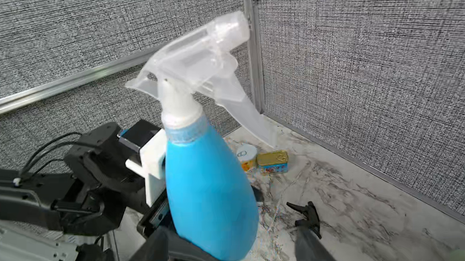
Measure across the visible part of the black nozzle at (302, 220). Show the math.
Real span ≈ 7.1 cm
Endpoints: (294, 224), (318, 214)
Span in the image = √((318 - 294)² + (224 - 214)²) = 26 px
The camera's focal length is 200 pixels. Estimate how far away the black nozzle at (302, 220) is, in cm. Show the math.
Distance from the camera = focal length × real span / span in the image = 200 × 7.1 / 26 = 54.6 cm
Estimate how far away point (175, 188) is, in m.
0.17
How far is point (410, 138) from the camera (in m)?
0.52
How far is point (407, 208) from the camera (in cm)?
52.1
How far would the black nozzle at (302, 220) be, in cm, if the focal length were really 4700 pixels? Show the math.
Distance from the camera = focal length × real span / span in the image = 4700 × 7.1 / 26 = 1283.5 cm
